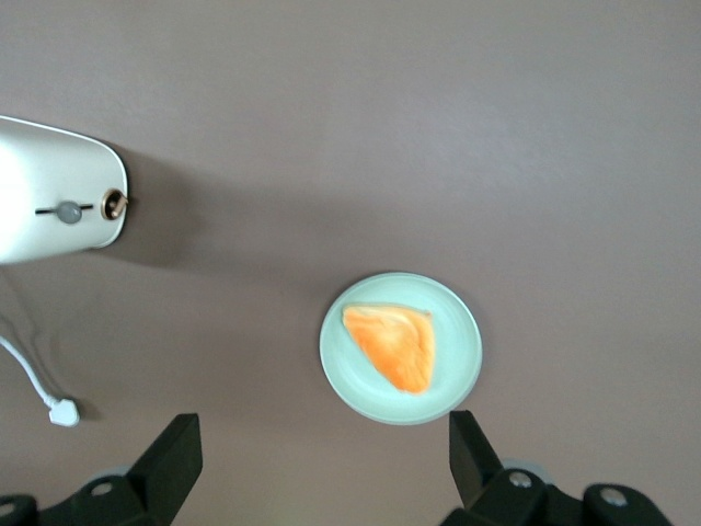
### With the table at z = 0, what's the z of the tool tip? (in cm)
The fingertips are 38.2 cm off the table.

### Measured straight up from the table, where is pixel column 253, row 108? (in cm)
Measured up from the table, pixel column 253, row 108 is at 0.0 cm.

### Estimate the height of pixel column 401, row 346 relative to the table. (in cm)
Measured up from the table, pixel column 401, row 346 is at 4.4 cm.

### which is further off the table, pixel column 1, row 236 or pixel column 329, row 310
Of pixel column 1, row 236 and pixel column 329, row 310, pixel column 1, row 236 is higher.

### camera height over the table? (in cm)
The lens's height over the table is 52.1 cm.

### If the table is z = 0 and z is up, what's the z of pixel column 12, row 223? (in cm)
Pixel column 12, row 223 is 16.1 cm above the table.

